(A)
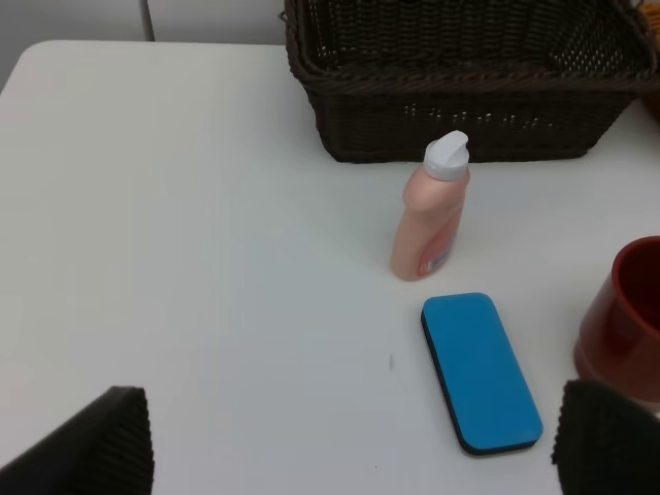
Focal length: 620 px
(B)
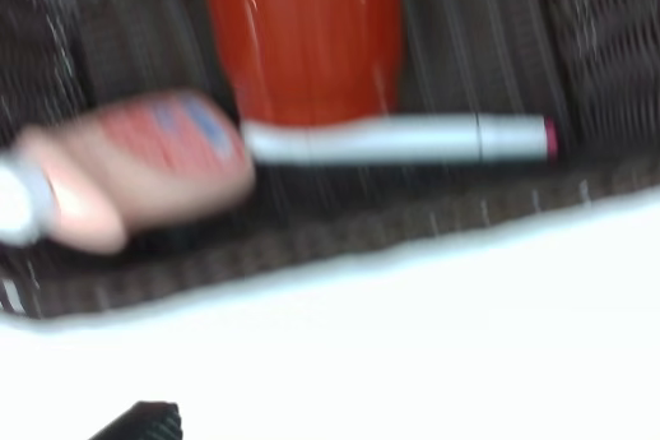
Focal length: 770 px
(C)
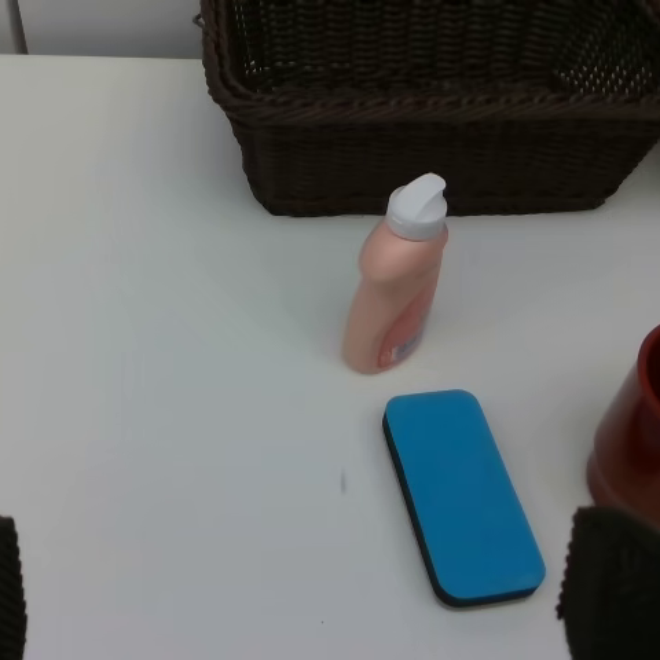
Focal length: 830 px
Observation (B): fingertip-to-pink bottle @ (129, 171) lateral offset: left: 4.4 inches
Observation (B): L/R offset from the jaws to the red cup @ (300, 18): left: 1.8 inches
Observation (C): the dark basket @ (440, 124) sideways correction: right: 3.9 inches
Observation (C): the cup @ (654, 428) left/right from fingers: right: 6.5 inches
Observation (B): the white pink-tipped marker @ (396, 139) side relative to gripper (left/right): left
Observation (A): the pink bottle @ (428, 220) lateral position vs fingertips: right: 2.4 inches
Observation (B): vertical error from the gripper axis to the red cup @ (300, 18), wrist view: up: 1.4 inches
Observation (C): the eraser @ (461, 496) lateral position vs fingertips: right: 3.7 inches
